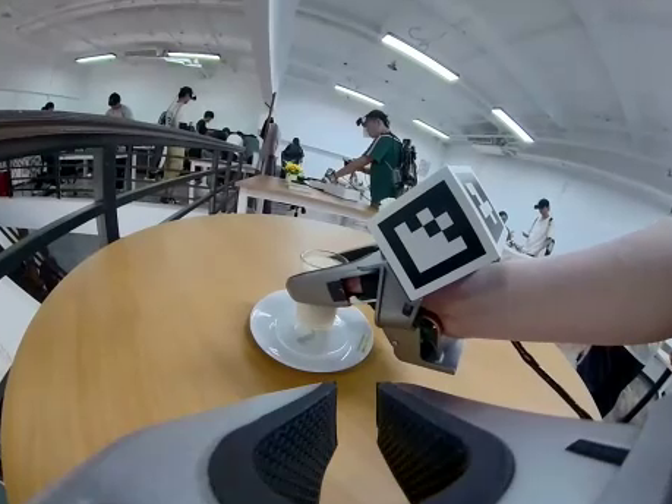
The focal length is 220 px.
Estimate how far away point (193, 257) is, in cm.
33.4
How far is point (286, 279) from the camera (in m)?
0.366
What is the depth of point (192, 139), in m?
0.823
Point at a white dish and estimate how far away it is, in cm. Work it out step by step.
Position in the image: (334, 349)
Edge pixels: (251, 319), (369, 349)
Span in the image = √((369 - 251)² + (349 - 319)²) = 122 px
True span ≈ 14.3 cm
Depth = focal length · true span / span in the image = 220 · 14.3 / 122 = 25.8 cm
